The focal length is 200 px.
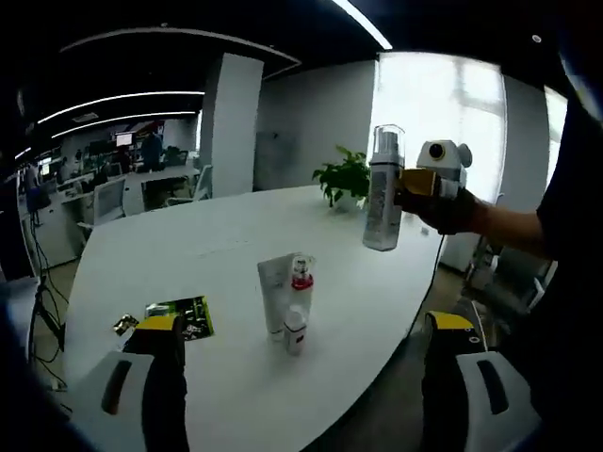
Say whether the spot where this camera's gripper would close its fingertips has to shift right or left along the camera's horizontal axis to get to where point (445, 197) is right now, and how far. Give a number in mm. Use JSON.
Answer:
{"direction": "right", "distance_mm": 157}

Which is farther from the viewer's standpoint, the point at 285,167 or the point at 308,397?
the point at 285,167

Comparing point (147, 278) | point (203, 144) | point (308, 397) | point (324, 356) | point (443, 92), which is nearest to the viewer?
point (308, 397)

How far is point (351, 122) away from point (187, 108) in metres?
4.905

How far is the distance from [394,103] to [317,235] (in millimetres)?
2378

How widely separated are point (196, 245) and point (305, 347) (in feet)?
1.654

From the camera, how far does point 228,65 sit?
2136 millimetres

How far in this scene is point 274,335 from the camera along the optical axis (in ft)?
1.056

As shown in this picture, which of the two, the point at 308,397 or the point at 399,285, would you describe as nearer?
the point at 308,397

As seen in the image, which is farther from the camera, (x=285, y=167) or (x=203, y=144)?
(x=285, y=167)

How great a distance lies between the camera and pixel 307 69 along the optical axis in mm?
2749

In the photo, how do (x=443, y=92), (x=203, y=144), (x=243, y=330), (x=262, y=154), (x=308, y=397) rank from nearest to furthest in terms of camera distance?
(x=308, y=397), (x=243, y=330), (x=443, y=92), (x=203, y=144), (x=262, y=154)

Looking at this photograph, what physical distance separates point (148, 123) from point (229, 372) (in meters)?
6.199

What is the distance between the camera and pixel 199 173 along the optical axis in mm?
2251

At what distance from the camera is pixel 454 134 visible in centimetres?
167.0

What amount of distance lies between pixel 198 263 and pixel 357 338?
47.6 centimetres

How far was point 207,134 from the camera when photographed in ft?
8.595

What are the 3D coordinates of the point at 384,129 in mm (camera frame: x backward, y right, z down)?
(-165, 77, -93)

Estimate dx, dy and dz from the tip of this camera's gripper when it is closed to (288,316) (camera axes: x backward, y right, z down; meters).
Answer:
(-0.151, -0.022, 0.084)

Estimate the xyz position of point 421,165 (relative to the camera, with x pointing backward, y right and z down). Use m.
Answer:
(-0.251, 0.173, -0.090)

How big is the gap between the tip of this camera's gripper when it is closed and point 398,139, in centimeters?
16.5

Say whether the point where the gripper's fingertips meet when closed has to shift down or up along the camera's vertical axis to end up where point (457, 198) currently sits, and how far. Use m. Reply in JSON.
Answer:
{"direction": "up", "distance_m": 0.089}

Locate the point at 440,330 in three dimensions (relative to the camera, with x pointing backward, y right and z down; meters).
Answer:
(-0.074, 0.069, 0.053)

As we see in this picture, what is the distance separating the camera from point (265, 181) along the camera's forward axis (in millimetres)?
4018

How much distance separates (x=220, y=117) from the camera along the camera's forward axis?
2.456 metres

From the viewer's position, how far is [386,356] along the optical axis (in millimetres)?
304

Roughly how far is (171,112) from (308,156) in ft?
14.526
